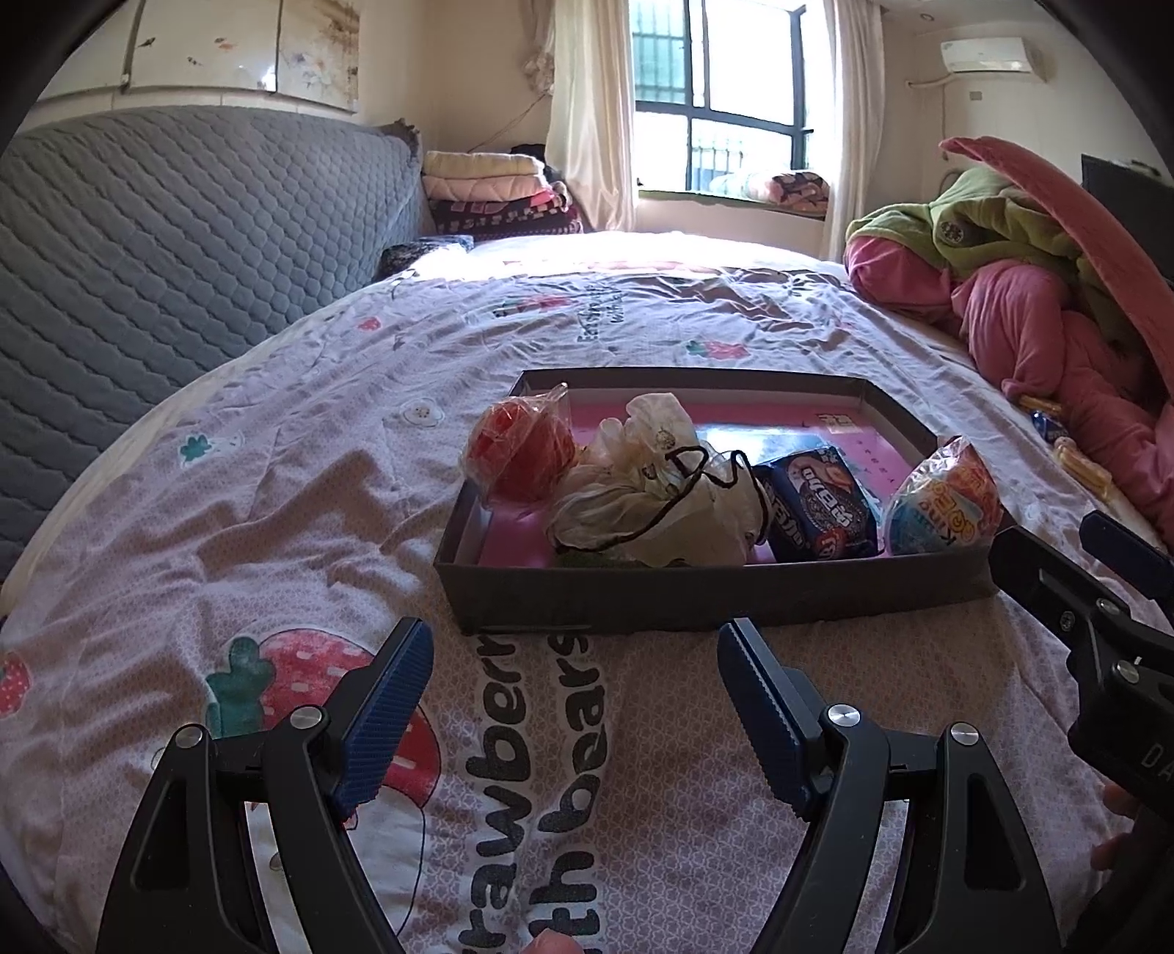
If you listed the objects in the order a Hebrew reader scans a line, which comes first, the red wrapped ball at (525, 452) or the blue cookie packet at (819, 507)? The blue cookie packet
If a hook dragged the blue cookie packet at (819, 507) horizontally until it lined up with the picture's centre, would it move right or left? Left
